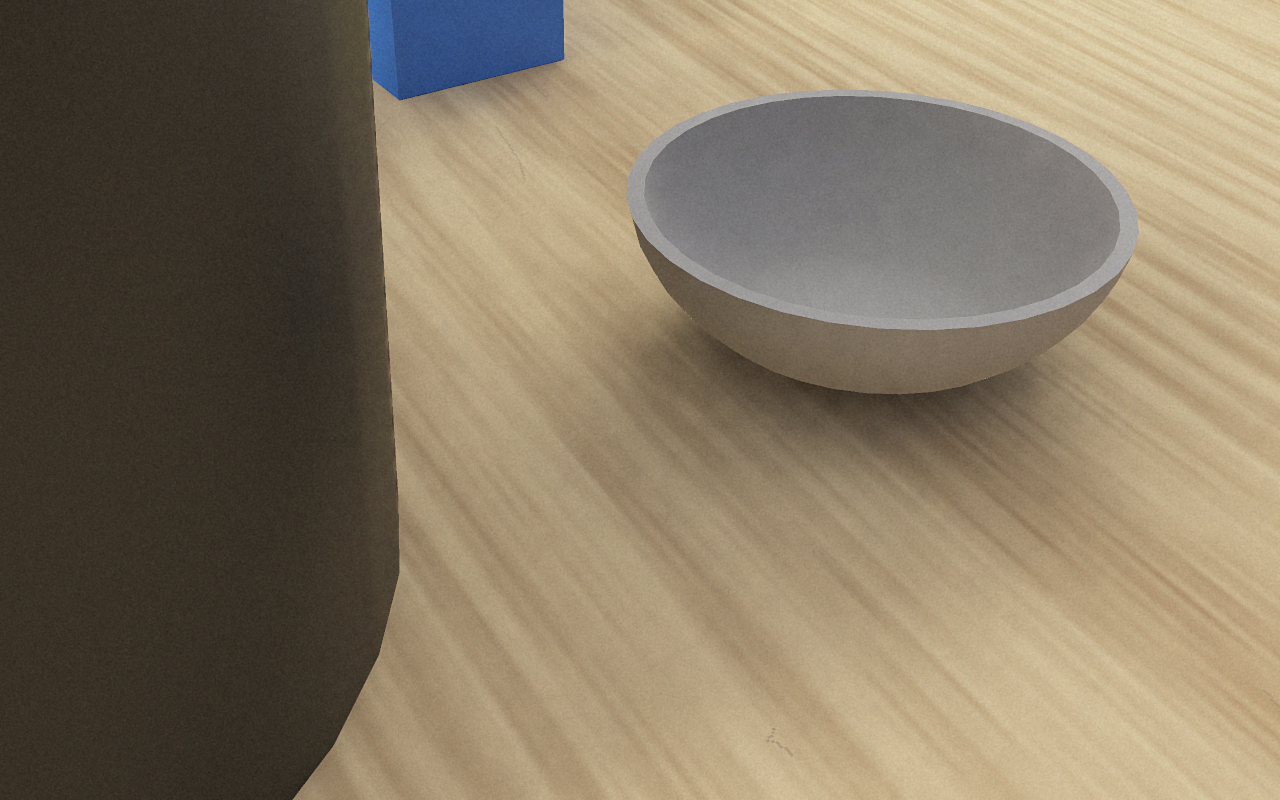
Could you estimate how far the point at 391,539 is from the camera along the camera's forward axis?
219 mm

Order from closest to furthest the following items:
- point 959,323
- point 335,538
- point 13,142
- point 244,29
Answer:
point 13,142
point 244,29
point 335,538
point 959,323

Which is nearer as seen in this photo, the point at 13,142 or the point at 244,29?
the point at 13,142

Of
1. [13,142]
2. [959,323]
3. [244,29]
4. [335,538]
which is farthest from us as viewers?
[959,323]

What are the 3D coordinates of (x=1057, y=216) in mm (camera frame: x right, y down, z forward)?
(76, -33, 284)

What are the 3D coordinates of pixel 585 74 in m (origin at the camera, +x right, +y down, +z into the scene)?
(-0.013, -0.078, 0.375)

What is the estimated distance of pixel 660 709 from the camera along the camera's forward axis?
20.6cm

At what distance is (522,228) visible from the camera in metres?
0.31

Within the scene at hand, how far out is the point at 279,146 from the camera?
15.4cm

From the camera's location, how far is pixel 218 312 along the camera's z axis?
5.91 inches

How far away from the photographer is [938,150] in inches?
11.84

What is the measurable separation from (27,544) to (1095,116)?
0.28 meters

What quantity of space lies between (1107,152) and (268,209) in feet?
0.78

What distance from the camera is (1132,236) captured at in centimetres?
25.7

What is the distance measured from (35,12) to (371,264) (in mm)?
75

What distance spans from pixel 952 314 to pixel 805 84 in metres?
0.11

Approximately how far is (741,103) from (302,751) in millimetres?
158

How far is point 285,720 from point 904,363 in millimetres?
108

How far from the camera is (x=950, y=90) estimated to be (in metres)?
0.37

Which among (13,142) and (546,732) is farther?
(546,732)

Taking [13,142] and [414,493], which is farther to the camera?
[414,493]

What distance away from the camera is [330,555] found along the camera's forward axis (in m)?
0.19

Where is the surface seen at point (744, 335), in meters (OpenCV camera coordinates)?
(0.016, -0.010, 0.246)
